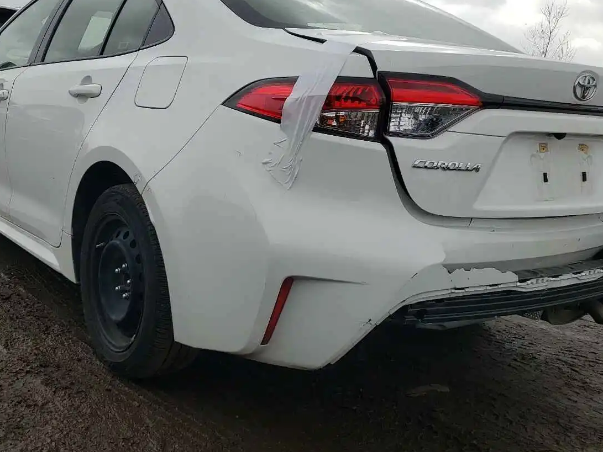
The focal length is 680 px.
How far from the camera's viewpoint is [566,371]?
10.6ft

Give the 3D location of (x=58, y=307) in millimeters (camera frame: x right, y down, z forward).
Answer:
(-1257, 421, 3453)

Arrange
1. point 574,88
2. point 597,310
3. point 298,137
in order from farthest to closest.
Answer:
1. point 597,310
2. point 574,88
3. point 298,137

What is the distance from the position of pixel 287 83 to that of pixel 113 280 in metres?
1.17

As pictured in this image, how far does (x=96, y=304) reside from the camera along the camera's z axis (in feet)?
9.18

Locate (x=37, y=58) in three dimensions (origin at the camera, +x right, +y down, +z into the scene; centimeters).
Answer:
(-137, -87, 348)

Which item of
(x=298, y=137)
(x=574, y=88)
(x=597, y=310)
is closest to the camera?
(x=298, y=137)

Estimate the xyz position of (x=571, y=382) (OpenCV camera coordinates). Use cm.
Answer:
(120, 70, 312)

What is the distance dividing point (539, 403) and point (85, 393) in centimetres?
185

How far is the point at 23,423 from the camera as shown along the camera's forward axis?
2.35 metres

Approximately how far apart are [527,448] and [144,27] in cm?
215

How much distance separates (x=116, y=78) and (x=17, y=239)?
129cm

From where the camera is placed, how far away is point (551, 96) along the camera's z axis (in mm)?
2241

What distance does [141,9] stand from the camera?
2768 mm

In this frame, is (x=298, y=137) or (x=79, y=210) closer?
(x=298, y=137)

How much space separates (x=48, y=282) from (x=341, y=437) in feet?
7.01

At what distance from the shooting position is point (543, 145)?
2279 mm

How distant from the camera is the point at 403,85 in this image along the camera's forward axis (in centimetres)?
198

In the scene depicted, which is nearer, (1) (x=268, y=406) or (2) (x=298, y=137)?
(2) (x=298, y=137)

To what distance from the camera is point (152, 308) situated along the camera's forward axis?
238 cm

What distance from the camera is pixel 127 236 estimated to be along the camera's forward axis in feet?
8.43

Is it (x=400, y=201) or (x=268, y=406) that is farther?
(x=268, y=406)

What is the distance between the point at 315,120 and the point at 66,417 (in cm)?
142
